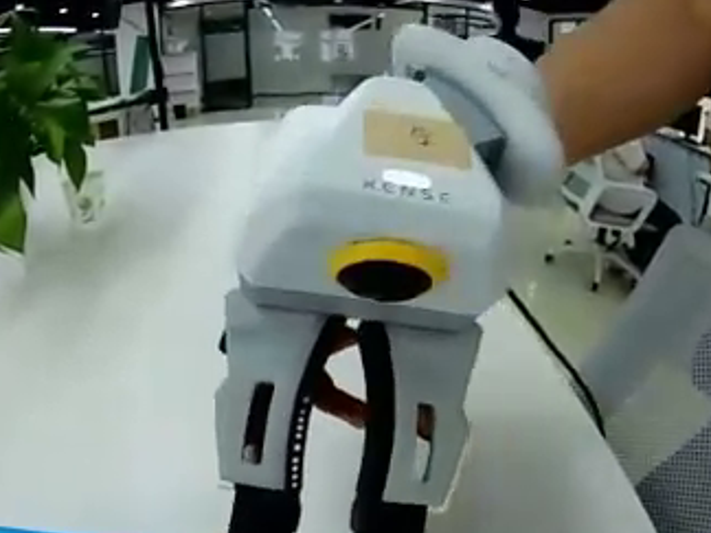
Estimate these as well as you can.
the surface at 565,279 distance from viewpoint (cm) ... 230.0
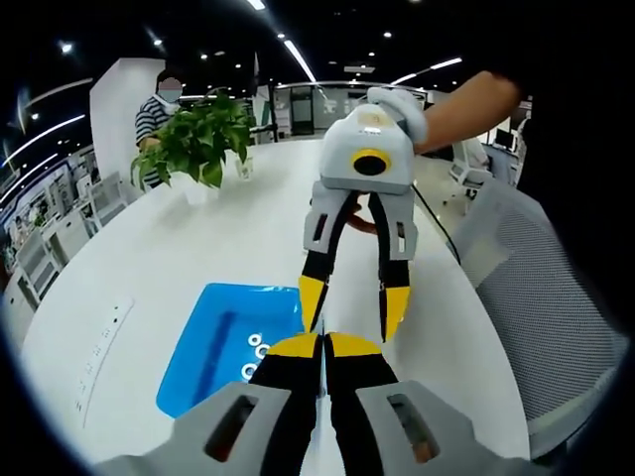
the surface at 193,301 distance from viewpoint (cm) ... 26.5
